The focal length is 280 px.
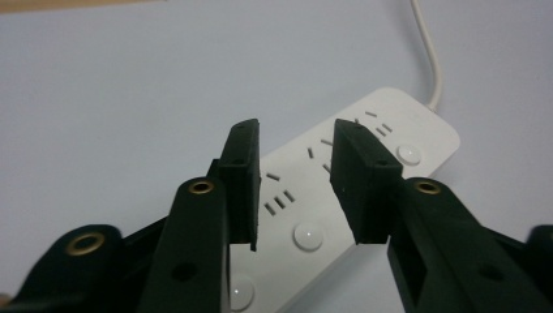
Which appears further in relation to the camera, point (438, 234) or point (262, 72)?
point (262, 72)

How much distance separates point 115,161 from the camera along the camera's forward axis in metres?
0.195

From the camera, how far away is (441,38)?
0.321 metres

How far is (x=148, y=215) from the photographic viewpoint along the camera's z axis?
174mm

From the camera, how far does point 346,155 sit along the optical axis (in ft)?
0.316

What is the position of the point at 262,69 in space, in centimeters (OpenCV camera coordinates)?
(-1.3, -8.2, 26.6)

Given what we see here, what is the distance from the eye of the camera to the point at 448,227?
63 millimetres

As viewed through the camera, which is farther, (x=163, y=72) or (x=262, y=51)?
(x=262, y=51)

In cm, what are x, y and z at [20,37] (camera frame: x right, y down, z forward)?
(-24.7, -11.5, 27.1)

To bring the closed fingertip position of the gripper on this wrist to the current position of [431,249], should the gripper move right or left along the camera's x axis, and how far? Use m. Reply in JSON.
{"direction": "right", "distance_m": 0.023}

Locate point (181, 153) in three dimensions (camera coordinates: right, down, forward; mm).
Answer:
(-68, -3, 203)

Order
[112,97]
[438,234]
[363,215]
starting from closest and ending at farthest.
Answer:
[438,234] < [363,215] < [112,97]

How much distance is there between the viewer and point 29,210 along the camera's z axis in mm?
171

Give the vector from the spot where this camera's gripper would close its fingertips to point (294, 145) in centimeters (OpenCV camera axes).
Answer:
(0.1, -0.9, 6.7)

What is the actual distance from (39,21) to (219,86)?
0.212 metres

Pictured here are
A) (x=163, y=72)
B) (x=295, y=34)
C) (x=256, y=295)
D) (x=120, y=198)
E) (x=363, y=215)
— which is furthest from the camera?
(x=295, y=34)

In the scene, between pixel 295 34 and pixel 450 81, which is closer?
pixel 450 81

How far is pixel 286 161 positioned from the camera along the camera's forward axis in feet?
0.560

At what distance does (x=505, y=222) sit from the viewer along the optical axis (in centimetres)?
18.9

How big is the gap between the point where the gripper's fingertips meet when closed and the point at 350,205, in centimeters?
2.7

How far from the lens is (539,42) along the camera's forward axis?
0.329 m

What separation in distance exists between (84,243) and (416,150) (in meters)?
0.177

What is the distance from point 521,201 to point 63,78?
0.372 metres

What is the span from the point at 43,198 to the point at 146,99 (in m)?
0.100

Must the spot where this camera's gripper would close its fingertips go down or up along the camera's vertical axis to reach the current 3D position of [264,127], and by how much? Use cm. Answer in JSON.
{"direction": "up", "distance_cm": 2.5}

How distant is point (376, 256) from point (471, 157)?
12.2 centimetres

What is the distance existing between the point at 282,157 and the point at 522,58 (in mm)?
318
